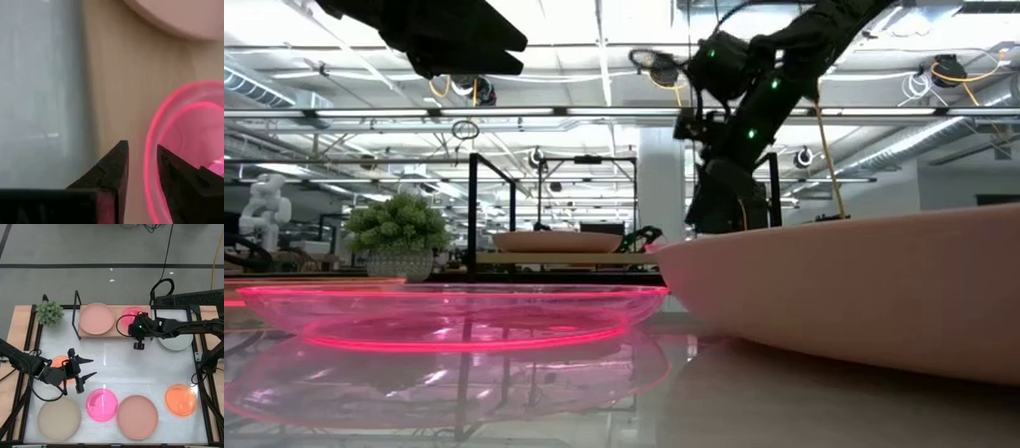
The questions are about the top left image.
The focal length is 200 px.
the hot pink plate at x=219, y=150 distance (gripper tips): 0.105 metres.
